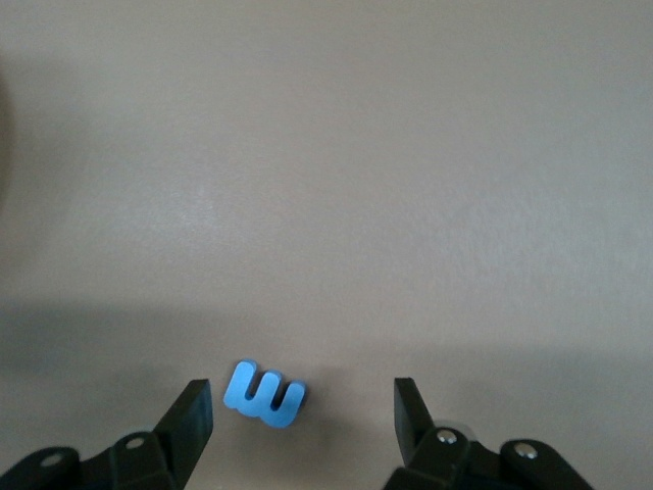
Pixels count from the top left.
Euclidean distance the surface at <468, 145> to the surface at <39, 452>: 8.6 inches
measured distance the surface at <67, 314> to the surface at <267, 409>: 4.7 inches
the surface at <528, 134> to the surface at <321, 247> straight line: 5.1 inches
